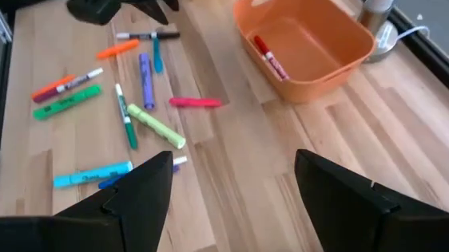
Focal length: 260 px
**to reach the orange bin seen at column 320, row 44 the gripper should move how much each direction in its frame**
right: 17.9 cm, up: 1.4 cm, forward: 37.8 cm

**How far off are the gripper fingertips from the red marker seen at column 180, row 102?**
approx. 33.2 cm

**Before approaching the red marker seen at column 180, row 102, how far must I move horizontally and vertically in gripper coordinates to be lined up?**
left: 6.6 cm, down: 7.5 cm

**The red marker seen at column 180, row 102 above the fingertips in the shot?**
yes

